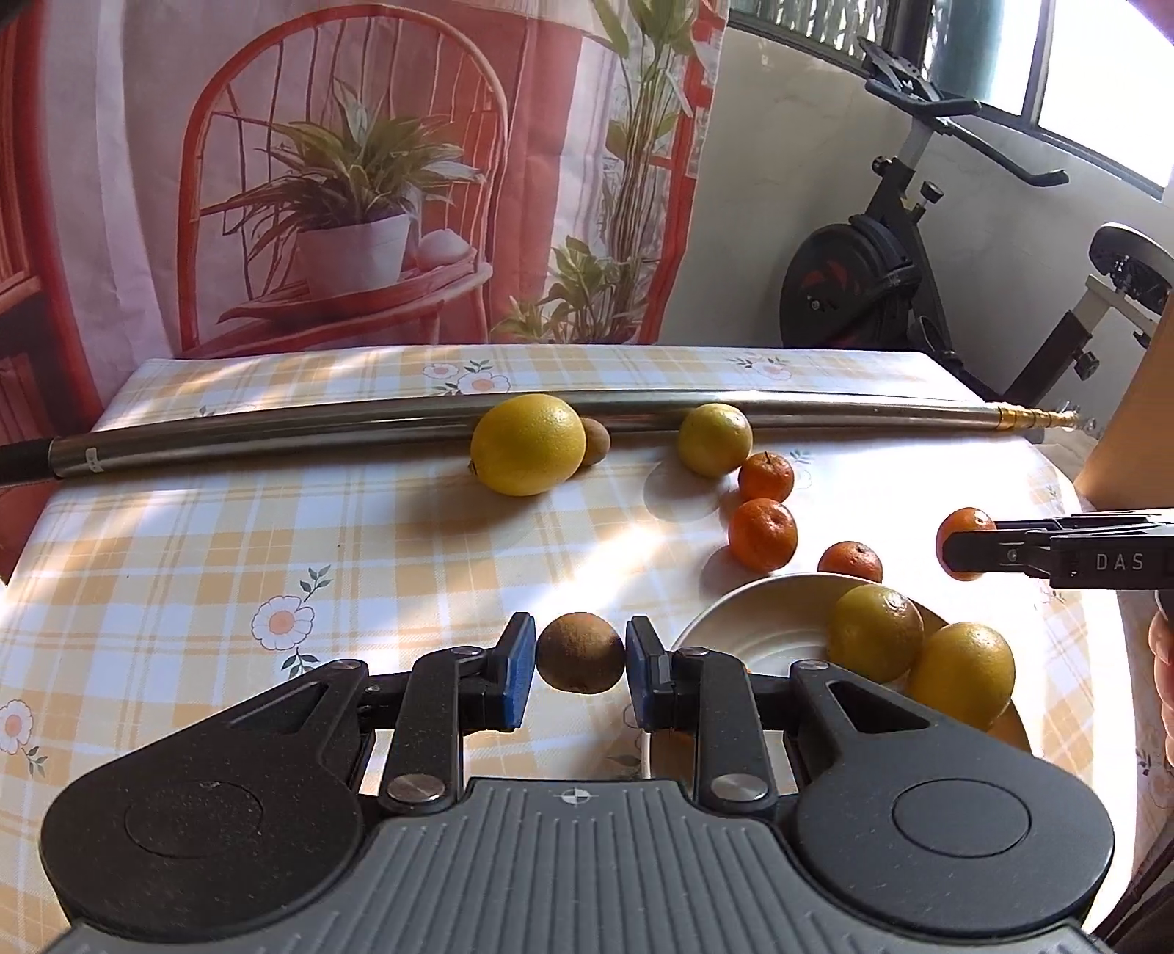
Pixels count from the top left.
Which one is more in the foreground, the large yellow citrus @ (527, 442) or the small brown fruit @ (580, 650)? small brown fruit
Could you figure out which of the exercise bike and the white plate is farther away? exercise bike
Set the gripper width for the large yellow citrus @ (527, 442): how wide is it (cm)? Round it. 6
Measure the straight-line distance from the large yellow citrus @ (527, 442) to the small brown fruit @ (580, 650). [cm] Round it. 16
